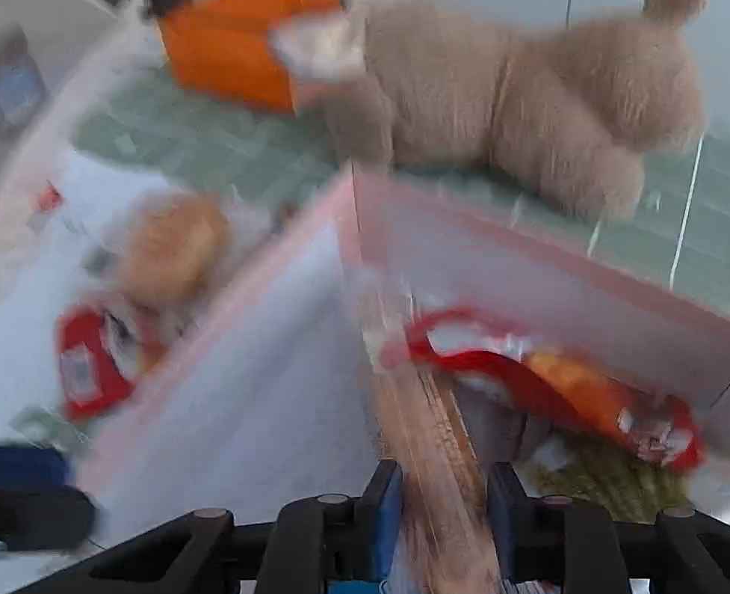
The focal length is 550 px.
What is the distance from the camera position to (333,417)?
245mm

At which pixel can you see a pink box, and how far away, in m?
[554,257], 0.217 m

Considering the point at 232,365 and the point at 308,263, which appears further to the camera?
the point at 308,263

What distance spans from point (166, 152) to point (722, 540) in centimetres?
41.8

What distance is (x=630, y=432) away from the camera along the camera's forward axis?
0.548ft

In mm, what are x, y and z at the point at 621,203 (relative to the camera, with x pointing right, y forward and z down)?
(142, 286, -55)

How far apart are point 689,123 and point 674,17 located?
6.3cm

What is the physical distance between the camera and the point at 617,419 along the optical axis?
17.2 cm

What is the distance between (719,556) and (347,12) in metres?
0.337

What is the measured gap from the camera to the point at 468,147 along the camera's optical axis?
0.307 m

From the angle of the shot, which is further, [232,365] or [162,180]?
[162,180]

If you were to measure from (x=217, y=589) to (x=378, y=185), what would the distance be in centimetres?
19.9

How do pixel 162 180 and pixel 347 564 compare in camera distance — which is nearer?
pixel 347 564

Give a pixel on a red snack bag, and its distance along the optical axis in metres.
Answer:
(547,377), 0.180 metres

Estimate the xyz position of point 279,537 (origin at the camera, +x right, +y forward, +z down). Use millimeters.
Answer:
(-14, 80, 37)

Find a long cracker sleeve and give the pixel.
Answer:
(427,422)

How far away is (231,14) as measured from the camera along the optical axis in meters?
0.388

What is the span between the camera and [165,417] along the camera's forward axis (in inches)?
7.74

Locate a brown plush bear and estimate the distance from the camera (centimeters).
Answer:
(532,85), 27.8 centimeters

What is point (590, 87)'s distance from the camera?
26.5 cm

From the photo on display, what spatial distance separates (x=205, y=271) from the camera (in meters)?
0.285
